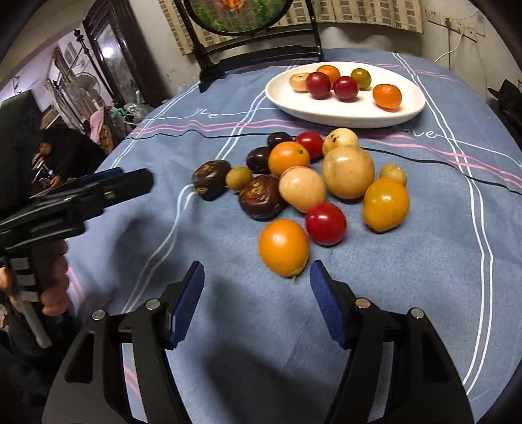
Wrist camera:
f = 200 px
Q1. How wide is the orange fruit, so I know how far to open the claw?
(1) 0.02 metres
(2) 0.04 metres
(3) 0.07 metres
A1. (2) 0.04 metres

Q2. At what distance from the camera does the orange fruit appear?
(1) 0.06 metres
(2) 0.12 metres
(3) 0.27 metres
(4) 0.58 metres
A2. (2) 0.12 metres

